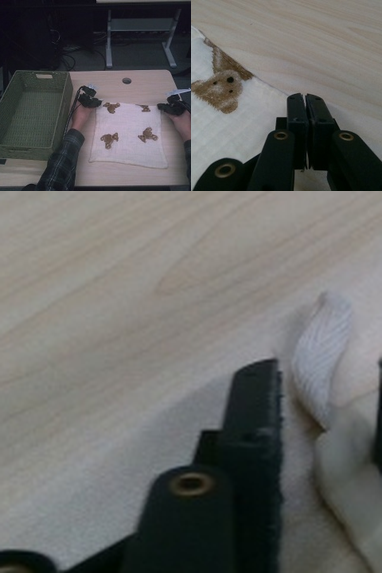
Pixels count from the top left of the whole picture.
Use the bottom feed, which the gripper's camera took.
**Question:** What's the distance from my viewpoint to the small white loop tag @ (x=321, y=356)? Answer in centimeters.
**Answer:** 11.7 cm

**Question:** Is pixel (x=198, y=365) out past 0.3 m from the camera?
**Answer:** no

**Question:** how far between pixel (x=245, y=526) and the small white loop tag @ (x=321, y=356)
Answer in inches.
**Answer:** 2.1 in

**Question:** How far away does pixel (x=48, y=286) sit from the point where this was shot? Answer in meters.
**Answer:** 0.135 m

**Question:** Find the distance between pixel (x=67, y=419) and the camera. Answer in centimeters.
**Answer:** 11.9 cm

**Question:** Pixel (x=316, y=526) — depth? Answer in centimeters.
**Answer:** 10.3 cm

